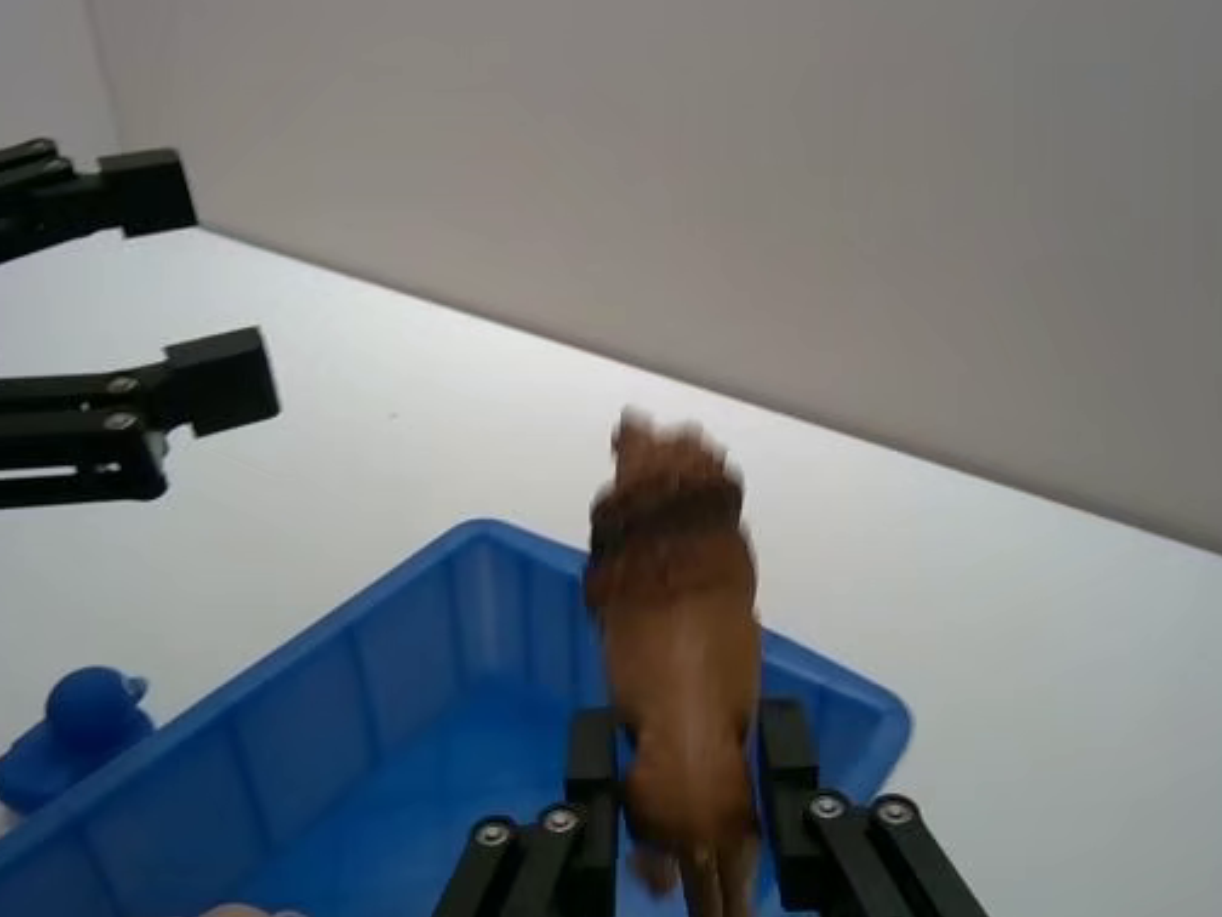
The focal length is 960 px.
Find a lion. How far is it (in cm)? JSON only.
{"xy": [677, 624], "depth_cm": 16.8}
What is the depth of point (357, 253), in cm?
71.7
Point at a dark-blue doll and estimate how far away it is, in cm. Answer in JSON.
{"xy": [71, 733], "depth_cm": 31.7}
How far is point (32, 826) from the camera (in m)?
0.24
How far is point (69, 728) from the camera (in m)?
0.32
